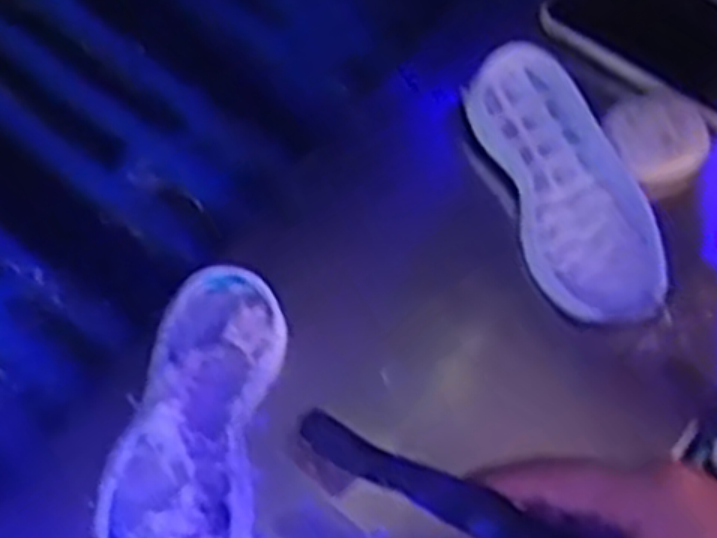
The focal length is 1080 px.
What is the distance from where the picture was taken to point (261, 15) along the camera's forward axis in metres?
0.703

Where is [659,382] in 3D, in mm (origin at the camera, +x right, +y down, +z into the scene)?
(154, 58, 565)

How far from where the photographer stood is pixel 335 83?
2.215ft

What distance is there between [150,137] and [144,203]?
52mm

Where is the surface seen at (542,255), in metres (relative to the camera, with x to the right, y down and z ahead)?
(0.096, -0.007, 0.576)

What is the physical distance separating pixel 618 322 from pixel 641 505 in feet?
0.505

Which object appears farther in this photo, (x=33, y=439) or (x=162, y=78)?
(x=162, y=78)

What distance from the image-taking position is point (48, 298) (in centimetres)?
59.3

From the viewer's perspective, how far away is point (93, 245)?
633 mm

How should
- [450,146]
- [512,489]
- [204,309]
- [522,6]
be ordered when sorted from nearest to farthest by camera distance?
[512,489] → [204,309] → [450,146] → [522,6]

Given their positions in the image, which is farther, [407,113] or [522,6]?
[522,6]

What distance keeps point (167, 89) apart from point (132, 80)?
24 mm

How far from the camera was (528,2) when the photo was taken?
2.299 ft

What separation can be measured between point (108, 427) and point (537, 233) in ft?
0.820

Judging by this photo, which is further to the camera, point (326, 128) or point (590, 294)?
point (326, 128)

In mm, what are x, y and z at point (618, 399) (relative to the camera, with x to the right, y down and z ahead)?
(136, 68, 577)

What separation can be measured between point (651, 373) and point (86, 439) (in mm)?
297

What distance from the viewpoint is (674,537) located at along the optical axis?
40.6 cm

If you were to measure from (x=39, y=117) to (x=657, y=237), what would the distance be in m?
0.377

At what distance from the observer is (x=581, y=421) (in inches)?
23.03

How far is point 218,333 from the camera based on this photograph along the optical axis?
520 millimetres

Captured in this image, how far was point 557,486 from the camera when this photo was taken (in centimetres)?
42.6

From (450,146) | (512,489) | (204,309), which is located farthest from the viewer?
(450,146)
